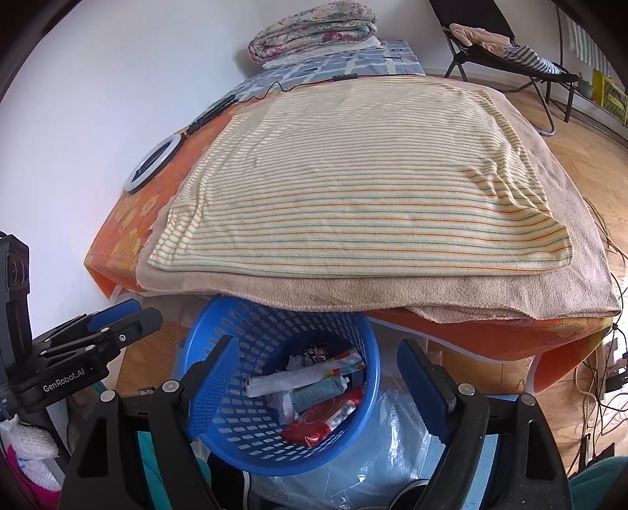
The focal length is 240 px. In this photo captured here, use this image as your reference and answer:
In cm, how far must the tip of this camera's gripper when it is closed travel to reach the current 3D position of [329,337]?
31.2

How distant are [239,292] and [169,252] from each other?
0.493 feet

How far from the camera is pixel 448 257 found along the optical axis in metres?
0.18

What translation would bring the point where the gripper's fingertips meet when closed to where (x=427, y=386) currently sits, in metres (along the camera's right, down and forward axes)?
(0.041, 0.007, -0.052)

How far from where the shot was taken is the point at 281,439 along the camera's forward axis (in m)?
0.30

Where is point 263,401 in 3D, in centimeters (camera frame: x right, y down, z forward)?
(-9.8, 24.0, 39.5)

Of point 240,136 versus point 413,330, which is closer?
point 413,330

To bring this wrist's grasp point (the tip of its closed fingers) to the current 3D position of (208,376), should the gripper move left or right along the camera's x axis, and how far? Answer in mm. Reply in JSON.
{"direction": "left", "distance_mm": 42}

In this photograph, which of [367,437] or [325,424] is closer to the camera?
[325,424]

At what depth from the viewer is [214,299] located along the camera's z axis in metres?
0.31

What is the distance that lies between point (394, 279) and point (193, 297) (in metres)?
0.66

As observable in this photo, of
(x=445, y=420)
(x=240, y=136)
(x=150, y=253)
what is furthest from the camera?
(x=240, y=136)

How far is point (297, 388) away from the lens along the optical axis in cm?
36.7

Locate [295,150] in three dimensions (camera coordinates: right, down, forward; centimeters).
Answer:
(-3.0, -17.7, 31.7)

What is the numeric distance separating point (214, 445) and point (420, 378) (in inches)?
9.64

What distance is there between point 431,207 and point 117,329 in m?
0.28

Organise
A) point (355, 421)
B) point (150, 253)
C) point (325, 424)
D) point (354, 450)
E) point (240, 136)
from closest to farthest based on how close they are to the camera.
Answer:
point (355, 421)
point (325, 424)
point (150, 253)
point (354, 450)
point (240, 136)

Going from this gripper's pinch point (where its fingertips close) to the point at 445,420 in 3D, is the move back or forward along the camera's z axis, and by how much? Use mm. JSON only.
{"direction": "back", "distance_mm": 68}

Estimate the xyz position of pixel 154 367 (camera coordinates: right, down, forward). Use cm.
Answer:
(-50.9, 30.1, 59.3)

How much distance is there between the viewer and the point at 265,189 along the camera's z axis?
0.933 ft

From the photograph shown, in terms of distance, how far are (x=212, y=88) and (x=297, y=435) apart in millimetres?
1444

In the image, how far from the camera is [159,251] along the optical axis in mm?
286

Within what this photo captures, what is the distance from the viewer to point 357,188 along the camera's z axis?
0.795 ft

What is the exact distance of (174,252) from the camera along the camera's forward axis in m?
0.28

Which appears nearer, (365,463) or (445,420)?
(445,420)

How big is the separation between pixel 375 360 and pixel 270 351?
0.28 meters

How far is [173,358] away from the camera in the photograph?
1.939ft
